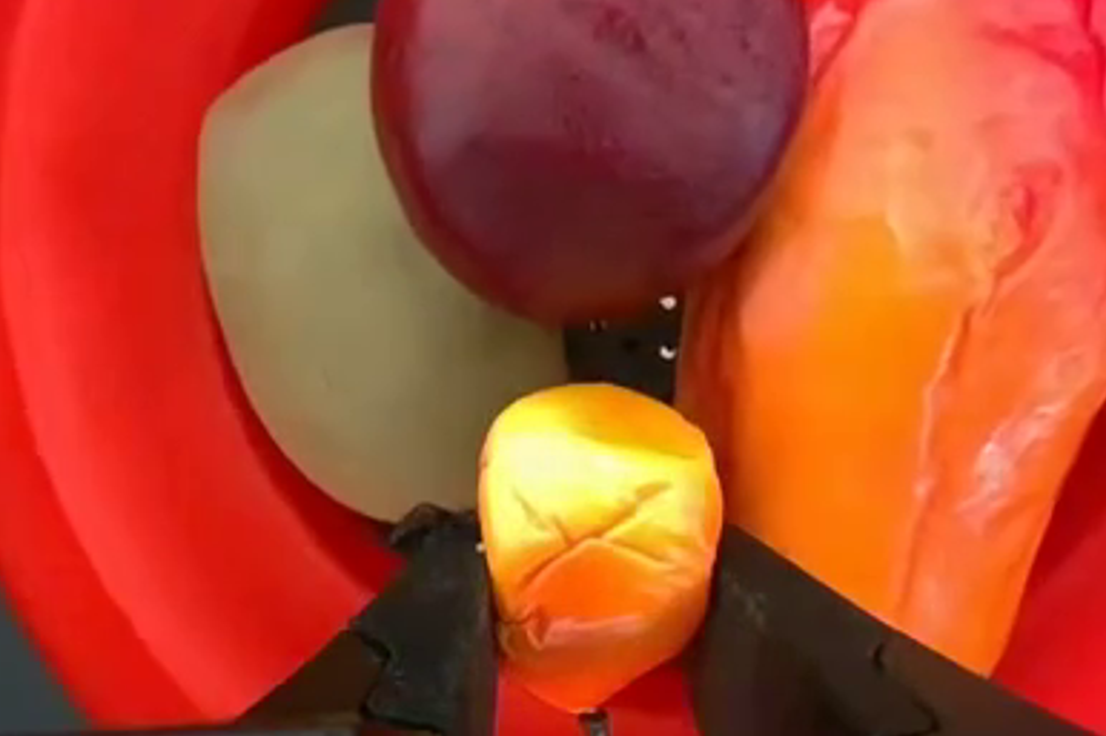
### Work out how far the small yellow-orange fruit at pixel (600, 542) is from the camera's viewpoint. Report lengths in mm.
Maybe 90 millimetres.

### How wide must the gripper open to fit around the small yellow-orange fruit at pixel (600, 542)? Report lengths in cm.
2.3 centimetres or so.

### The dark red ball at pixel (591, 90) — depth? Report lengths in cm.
Roughly 8.5 centimetres from the viewpoint.

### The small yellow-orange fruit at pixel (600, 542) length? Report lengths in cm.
Approximately 3.4 centimetres.

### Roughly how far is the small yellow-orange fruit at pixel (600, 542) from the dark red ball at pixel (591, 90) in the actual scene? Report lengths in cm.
I'd say 4.2 centimetres.

